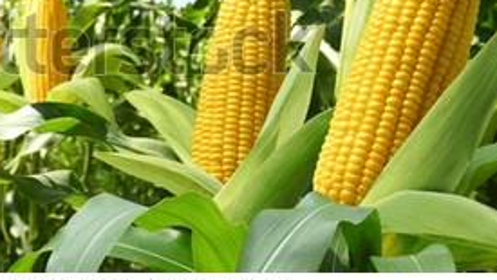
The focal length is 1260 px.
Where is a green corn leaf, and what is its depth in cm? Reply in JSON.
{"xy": [281, 143], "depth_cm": 75.8}
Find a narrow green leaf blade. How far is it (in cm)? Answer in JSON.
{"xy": [300, 235], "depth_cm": 64.5}
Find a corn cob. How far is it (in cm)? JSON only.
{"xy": [407, 46], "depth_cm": 73.4}
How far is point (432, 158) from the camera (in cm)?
68.7
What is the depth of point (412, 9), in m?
0.735
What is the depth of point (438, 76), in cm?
74.1
